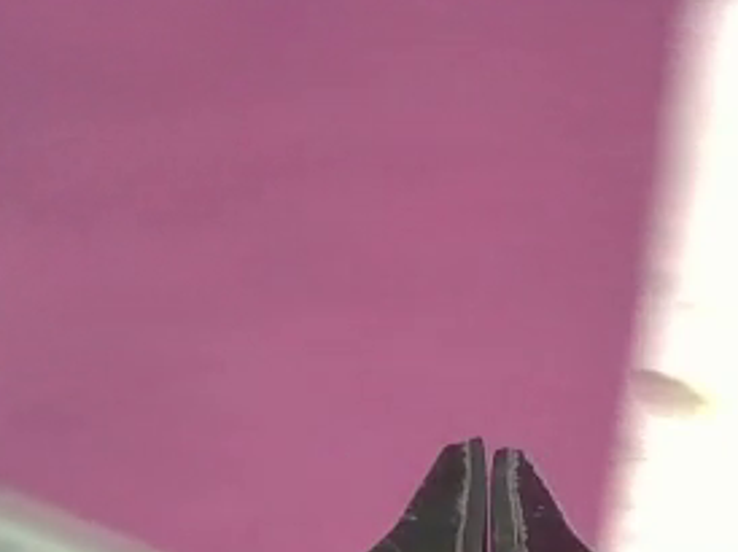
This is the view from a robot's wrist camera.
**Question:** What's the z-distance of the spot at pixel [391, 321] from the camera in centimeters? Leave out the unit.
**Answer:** 29.8

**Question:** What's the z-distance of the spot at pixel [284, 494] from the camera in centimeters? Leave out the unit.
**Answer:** 36.9

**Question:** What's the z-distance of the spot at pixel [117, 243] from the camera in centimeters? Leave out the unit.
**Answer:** 33.9

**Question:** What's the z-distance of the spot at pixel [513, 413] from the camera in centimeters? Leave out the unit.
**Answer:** 29.4

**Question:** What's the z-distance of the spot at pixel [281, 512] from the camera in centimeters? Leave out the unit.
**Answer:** 37.6

